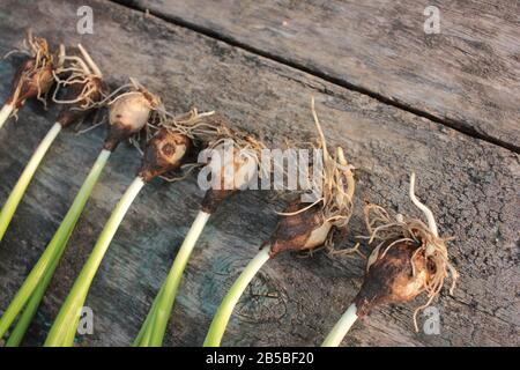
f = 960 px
For the brown bulb located at (x=127, y=118), the width is 1.4 centimetres.
At its longest, the brown bulb located at (x=127, y=118) measures roughly 2.4 centimetres.
From one end to the other, the white root located at (x=423, y=208) is roughly 2.1 centimetres.
The white root located at (x=423, y=208) is approximately 0.2 centimetres in width.
The camera sees the white root located at (x=423, y=208) at a depth of 30.5 centimetres.
The brown bulb located at (x=127, y=118) is at a depth of 34.9 centimetres.
